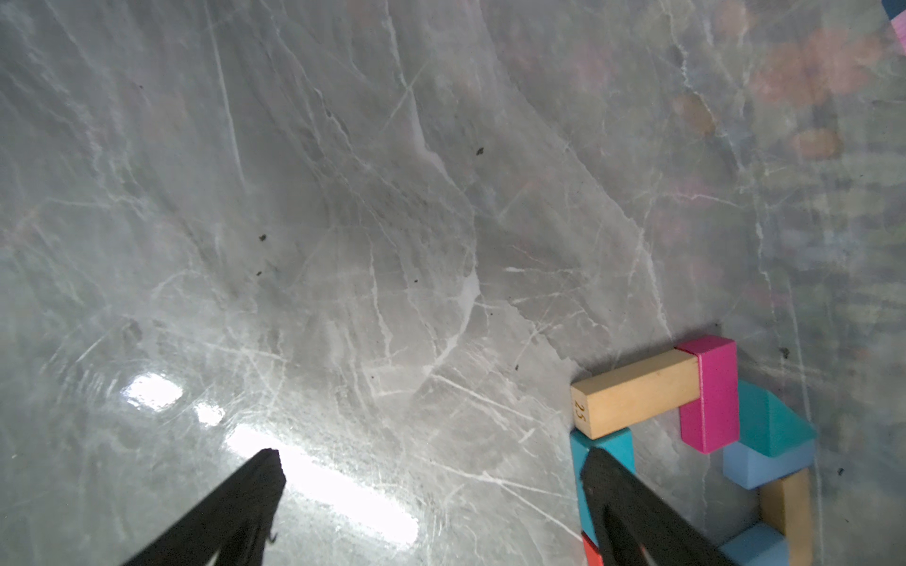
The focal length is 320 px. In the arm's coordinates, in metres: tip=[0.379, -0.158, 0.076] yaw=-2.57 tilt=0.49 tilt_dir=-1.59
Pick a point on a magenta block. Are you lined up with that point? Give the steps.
Magenta block: pixel (709, 417)
Spot straight below the gripper: (405, 385)
Gap right in the image: about 0.180 m
Gap up in the image: about -0.031 m
Image right, in the arm's axes = (cos(yaw), sin(yaw)) = (cos(-2.57), sin(-2.57)) = (-0.841, -0.541)
Image up, in the arm's axes = (-sin(yaw), cos(yaw)) = (0.541, -0.841)
Move = gap right * image right + gap up * image up = 0.180 * (-0.841, -0.541) + (-0.031) * (0.541, -0.841) = (-0.168, -0.071) m
Target = tip + move = (0.379, -0.158) + (-0.168, -0.071) = (0.211, -0.229) m
Length of the move = sqrt((-0.168)^2 + (-0.071)^2) = 0.182 m
Lined up (within 0.02 m)? 0.182 >= 0.02, so no
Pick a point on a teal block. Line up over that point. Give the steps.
Teal block: pixel (775, 429)
Spot straight below the gripper: (405, 385)
Gap right in the image: about 0.209 m
Gap up in the image: about -0.034 m
Image right, in the arm's axes = (cos(yaw), sin(yaw)) = (cos(-2.57), sin(-2.57)) = (-0.841, -0.541)
Image up, in the arm's axes = (-sin(yaw), cos(yaw)) = (0.541, -0.841)
Move = gap right * image right + gap up * image up = 0.209 * (-0.841, -0.541) + (-0.034) * (0.541, -0.841) = (-0.194, -0.084) m
Target = tip + move = (0.379, -0.158) + (-0.194, -0.084) = (0.185, -0.242) m
Length of the move = sqrt((-0.194)^2 + (-0.084)^2) = 0.211 m
Already lined up (within 0.02 m)? 0.211 >= 0.02, so no
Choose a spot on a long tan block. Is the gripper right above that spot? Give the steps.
Long tan block: pixel (646, 387)
Spot straight below the gripper: (405, 385)
Gap right in the image: about 0.132 m
Gap up in the image: about -0.010 m
Image right, in the arm's axes = (cos(yaw), sin(yaw)) = (cos(-2.57), sin(-2.57)) = (-0.841, -0.541)
Image up, in the arm's axes = (-sin(yaw), cos(yaw)) = (0.541, -0.841)
Move = gap right * image right + gap up * image up = 0.132 * (-0.841, -0.541) + (-0.010) * (0.541, -0.841) = (-0.116, -0.063) m
Target = tip + move = (0.379, -0.158) + (-0.116, -0.063) = (0.263, -0.221) m
Length of the move = sqrt((-0.116)^2 + (-0.063)^2) = 0.132 m
Lined up (within 0.02 m)? 0.132 >= 0.02, so no
